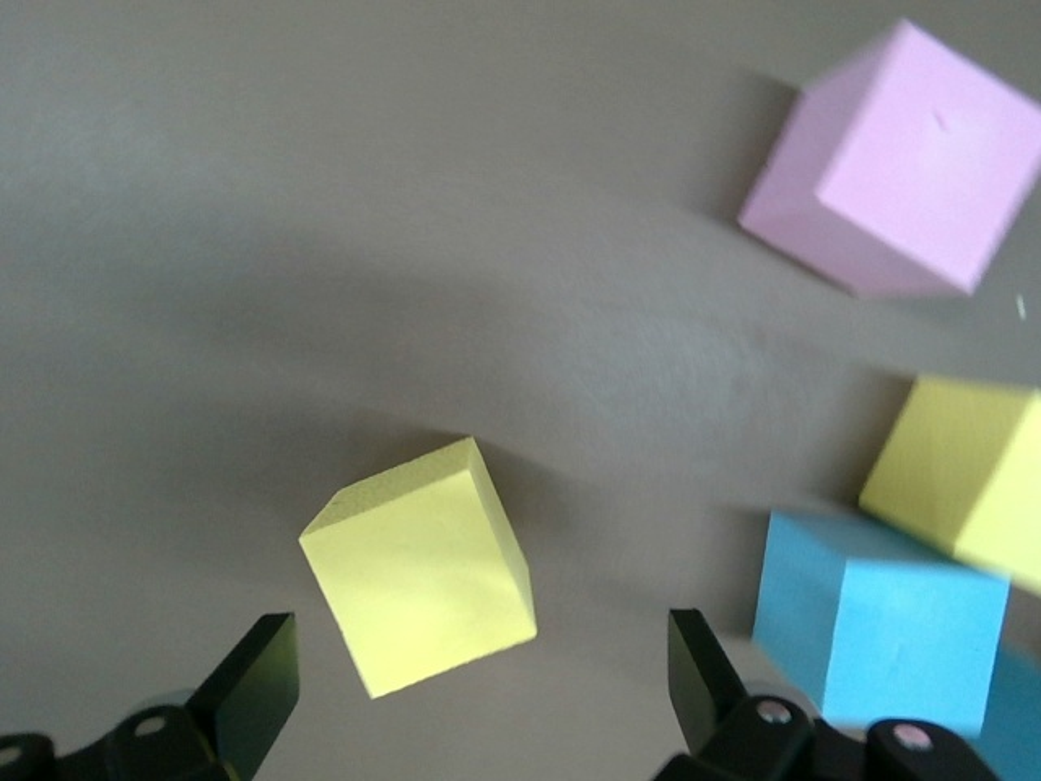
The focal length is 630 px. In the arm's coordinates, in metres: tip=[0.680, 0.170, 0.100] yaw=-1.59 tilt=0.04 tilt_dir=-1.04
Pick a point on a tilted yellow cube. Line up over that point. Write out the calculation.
Tilted yellow cube: pixel (420, 568)
Going straight down, the gripper lands at: (486, 562)
Offset right in the picture ≈ -0.022 m
Offset up in the picture ≈ -0.001 m
Picture right, in the arm's axes = (cos(yaw), sin(yaw)) = (cos(-1.59), sin(-1.59)) = (-0.019, -1.000)
Picture up, in the arm's axes = (-sin(yaw), cos(yaw)) = (1.000, -0.019)
Move = offset right × picture right + offset up × picture up = -0.022 × (-0.019, -1.000) + (-0.001) × (1.000, -0.019) = (-0.001, 0.022) m
Goal = tip + move = (0.680, 0.170) + (-0.001, 0.022) = (0.679, 0.192) m
Length of the move = √((-0.001)² + 0.022²) = 0.022 m
Lined up before moving (within 0.02 m)? 0.022 ≥ 0.02, so no
